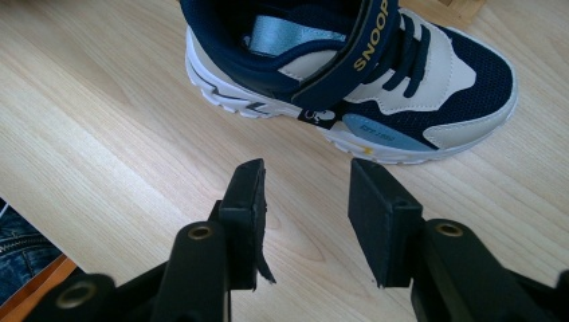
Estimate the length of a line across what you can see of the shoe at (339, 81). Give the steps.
Actual size ≈ 20.9 cm
Edge pixels: (192, 81), (515, 81)
Size in the image = 515 − 192 = 323 px
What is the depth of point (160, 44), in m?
0.24
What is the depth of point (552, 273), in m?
0.20
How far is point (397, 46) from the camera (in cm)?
16.1
